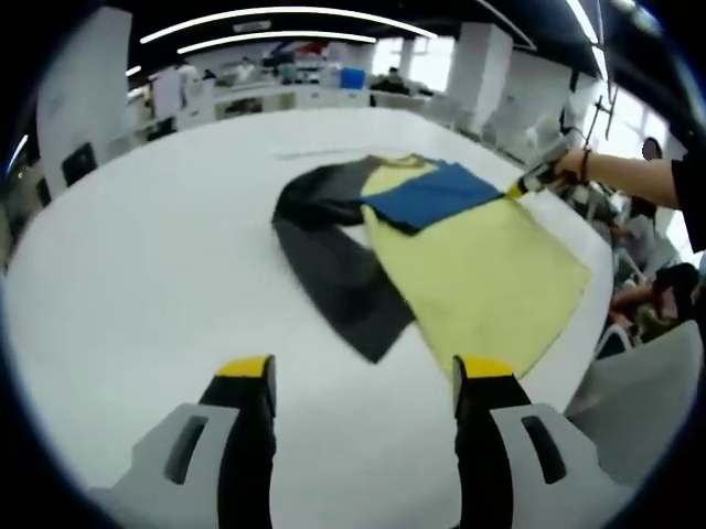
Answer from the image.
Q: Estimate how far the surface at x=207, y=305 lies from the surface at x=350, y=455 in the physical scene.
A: Roughly 6.7 in.
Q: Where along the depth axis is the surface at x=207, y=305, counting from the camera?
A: Its depth is about 6.9 in.
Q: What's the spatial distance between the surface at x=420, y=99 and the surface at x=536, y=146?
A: Best guess: 104.6 in.
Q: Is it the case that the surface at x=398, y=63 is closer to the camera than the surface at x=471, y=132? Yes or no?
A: No
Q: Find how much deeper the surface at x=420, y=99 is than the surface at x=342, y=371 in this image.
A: It's 83.8 in deeper.
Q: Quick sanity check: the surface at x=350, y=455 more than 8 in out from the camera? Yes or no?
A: No
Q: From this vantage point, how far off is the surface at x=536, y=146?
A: Around 11.3 in.
